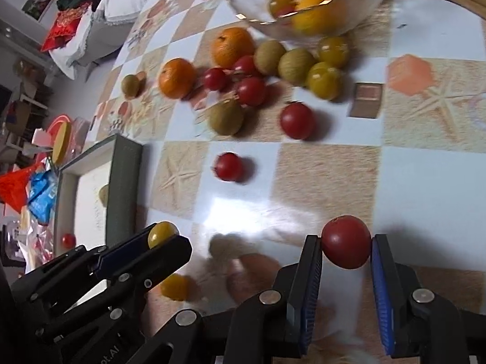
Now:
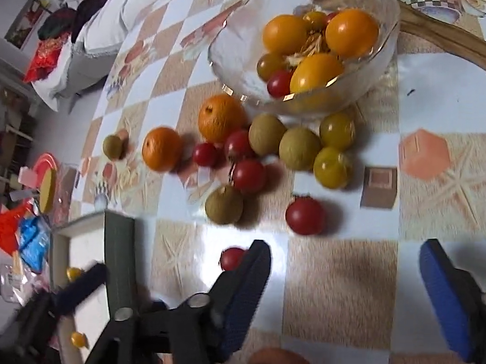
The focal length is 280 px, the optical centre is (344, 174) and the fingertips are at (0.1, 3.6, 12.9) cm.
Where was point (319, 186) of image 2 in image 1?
[312, 97]
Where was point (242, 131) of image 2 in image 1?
[249, 56]
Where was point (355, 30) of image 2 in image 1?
out of view
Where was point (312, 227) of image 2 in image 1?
[302, 129]
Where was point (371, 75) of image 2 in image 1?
[364, 4]
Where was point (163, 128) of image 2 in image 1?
[180, 59]
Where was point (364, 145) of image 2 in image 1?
[356, 66]
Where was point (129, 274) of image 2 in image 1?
[131, 194]
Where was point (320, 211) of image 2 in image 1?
[310, 115]
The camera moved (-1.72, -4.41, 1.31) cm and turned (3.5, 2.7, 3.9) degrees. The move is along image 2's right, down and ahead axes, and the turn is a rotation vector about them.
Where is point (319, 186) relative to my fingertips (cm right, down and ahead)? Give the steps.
In image 1: (312, 97)
Lens distortion: small
Without the rotation = (312, 97) rotated by (-3.5, -2.7, -3.9) degrees = (295, 117)
Parallax in y = 117 − 186 = -69 px
Pixels from centre = 117 − 174 = -57 px
Depth = (focal length × move down − pixels from centre × move ahead) ÷ parallax = (280 × (-4.41) − (-57) × 1.31) ÷ (-69) = (-1234.8 − (-74.67)) ÷ (-69) = -1160.13 ÷ (-69) = 16.8 cm
Right of the camera = (x − centre x) × depth ÷ focal length = (319 − 344) × 16.8 ÷ 280 = -1.5 cm
Down from the camera = (y − centre y) × depth ÷ focal length = (186 − 174) × 16.8 ÷ 280 = 0.7 cm
From the fingertips = (right, down, depth) − fingertips = (-1.5, 0.7, 16.8) − (0.1, 3.6, 12.9) = (-1.6, -2.9, 3.9) cm
Between the fingers? no
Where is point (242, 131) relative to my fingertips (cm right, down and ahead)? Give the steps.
In image 1: (249, 56)
Lens distortion: too large to triangulate
Depth ≈ 17.8 cm
Right of the camera ≈ -6.9 cm
Down from the camera ≈ -2.9 cm
From the fingertips = (right, down, depth) − fingertips = (-6.9, -2.9, 17.8) − (0.1, 3.6, 12.9) = (-7.0, -6.5, 4.9) cm
Between the fingers? no
